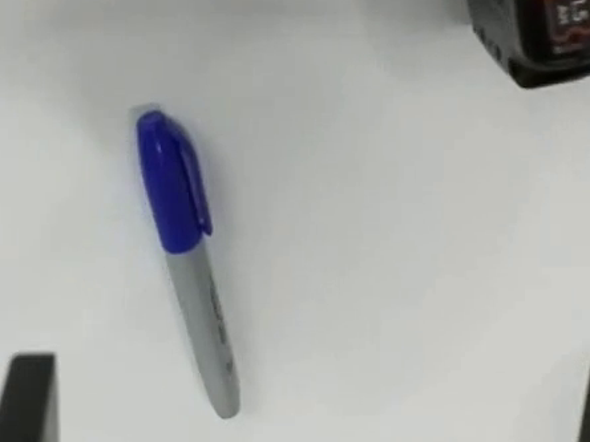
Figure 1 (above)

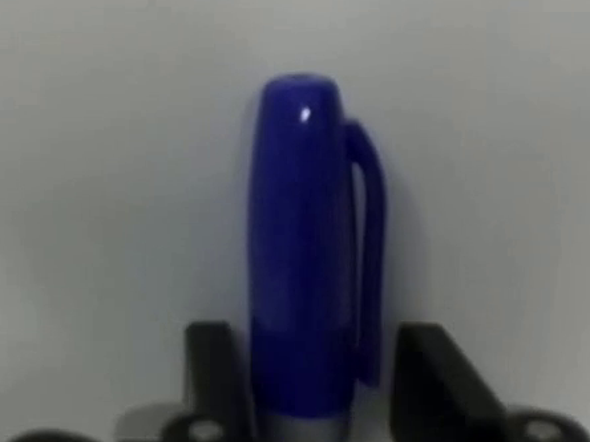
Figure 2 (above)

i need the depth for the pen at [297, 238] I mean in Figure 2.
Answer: It's about 6.0 inches away.
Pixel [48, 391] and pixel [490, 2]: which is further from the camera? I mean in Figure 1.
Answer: It would be pixel [490, 2].
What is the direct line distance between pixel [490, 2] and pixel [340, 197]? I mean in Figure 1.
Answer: Roughly 4.2 inches.
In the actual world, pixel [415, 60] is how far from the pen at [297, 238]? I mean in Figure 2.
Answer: Close to 1.5 inches.
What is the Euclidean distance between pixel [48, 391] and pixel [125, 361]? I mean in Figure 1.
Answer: I'd say 11.3 inches.
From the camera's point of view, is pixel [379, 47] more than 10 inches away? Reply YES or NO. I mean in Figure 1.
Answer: YES
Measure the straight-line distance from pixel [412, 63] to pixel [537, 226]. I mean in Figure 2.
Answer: The distance is about 1.4 inches.
